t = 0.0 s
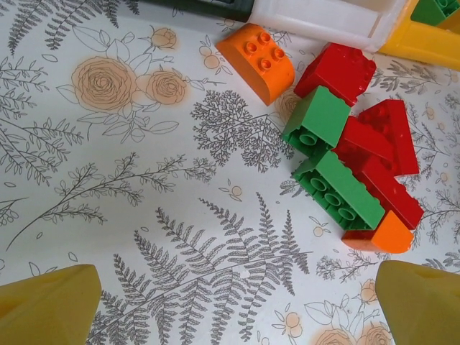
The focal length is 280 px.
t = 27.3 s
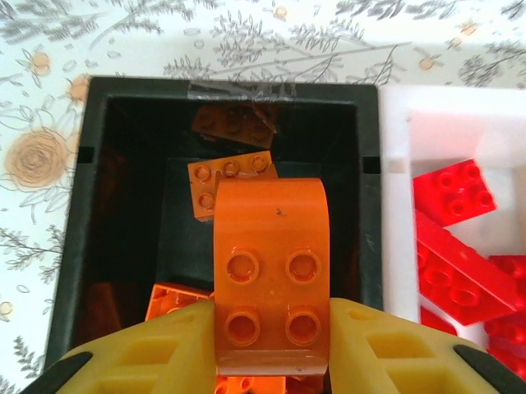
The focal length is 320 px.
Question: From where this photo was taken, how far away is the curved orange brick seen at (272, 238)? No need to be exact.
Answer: The curved orange brick seen at (272, 238) sits about 8 cm away.

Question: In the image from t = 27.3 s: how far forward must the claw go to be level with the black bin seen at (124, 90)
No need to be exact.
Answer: 7 cm from the fingertips.

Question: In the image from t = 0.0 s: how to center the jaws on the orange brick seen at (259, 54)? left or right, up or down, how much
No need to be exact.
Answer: Shift 2 cm to the right and 6 cm up.

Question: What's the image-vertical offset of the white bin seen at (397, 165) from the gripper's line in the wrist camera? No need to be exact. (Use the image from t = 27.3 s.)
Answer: Estimate: 3 cm up.

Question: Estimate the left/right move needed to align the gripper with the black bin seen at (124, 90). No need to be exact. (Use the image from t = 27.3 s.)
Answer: Around 6 cm to the left.

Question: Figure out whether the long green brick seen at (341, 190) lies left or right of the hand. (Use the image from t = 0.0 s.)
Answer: Right!

